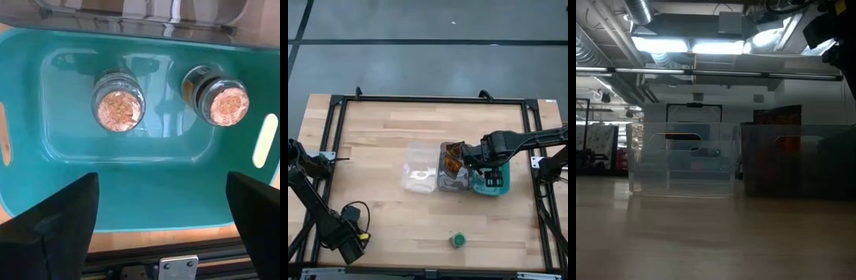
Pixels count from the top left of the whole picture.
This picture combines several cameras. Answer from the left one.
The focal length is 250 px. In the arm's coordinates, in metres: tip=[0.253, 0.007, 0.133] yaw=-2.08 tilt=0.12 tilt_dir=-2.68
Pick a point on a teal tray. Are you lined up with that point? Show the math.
Teal tray: pixel (16, 195)
Spot straight below the gripper: (145, 122)
Error right in the image: about -0.096 m
Error up in the image: about -0.052 m
Image right, in the arm's axes = (cos(yaw), sin(yaw)) = (cos(-2.08), sin(-2.08)) = (-0.487, -0.873)
Image up, in the arm's axes = (-sin(yaw), cos(yaw)) = (0.873, -0.487)
Move = error right * image right + error up * image up = -0.096 * (-0.487, -0.873) + (-0.052) * (0.873, -0.487) = (0.001, 0.109) m
Target = tip + move = (0.253, 0.007) + (0.001, 0.109) = (0.254, 0.116) m
Length of the move = sqrt(0.001^2 + 0.109^2) = 0.109 m
Lined up (within 0.02 m)? 0.109 >= 0.02, so no
